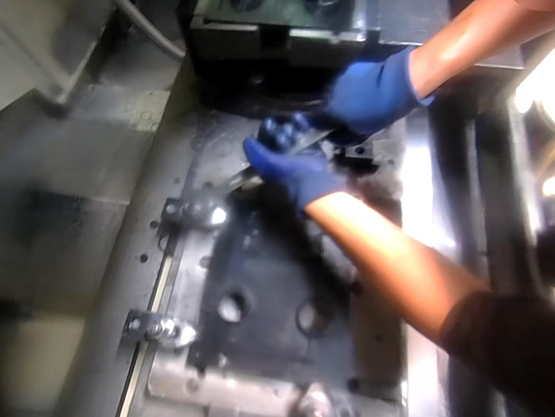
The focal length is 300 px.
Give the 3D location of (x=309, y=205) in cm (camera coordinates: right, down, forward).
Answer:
(3.8, -0.4, 36.4)

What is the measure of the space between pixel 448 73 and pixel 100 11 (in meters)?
1.492

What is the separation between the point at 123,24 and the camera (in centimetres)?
135.1

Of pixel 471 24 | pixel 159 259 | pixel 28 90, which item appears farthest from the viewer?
pixel 28 90

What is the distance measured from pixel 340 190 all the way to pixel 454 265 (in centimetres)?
14.4

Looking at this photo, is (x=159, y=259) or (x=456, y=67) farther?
(x=159, y=259)

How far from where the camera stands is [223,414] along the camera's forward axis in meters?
0.399

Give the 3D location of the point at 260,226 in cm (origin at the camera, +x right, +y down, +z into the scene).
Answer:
(-2.8, 2.8, 47.2)

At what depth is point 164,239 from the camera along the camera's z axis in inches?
20.70

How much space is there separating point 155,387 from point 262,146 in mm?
364

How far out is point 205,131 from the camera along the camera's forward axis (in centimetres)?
60.8

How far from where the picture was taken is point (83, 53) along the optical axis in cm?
121.9

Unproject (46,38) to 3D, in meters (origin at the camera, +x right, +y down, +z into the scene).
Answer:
(-0.856, -0.627, 1.108)

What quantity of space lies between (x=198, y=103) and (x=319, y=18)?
306mm

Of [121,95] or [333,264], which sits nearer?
[333,264]

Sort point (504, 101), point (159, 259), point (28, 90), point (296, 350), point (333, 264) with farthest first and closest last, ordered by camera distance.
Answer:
point (28, 90) > point (504, 101) > point (159, 259) > point (333, 264) > point (296, 350)

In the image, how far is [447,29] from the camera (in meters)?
0.311

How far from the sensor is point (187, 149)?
23.27 inches

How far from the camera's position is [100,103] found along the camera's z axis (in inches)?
48.89

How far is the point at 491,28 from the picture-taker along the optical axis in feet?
0.959

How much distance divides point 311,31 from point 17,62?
3.646ft

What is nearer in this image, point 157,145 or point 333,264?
point 333,264

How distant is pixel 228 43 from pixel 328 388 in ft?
1.655
